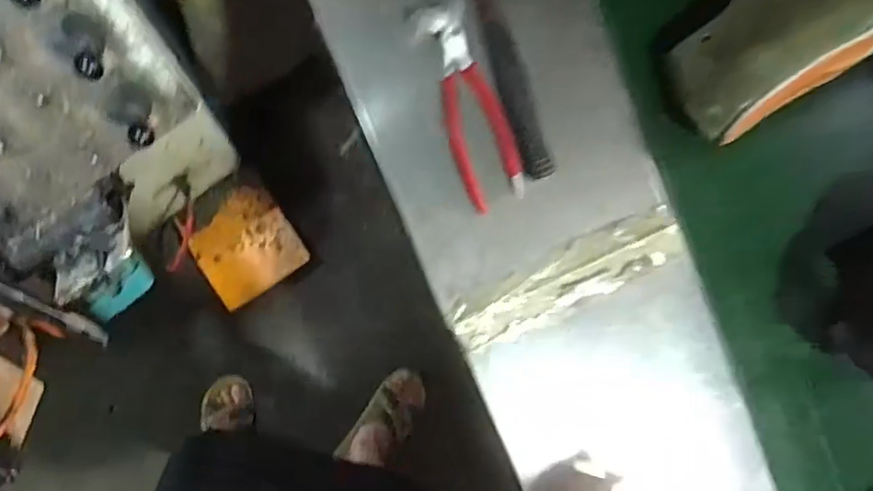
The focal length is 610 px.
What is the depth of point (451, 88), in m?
0.51
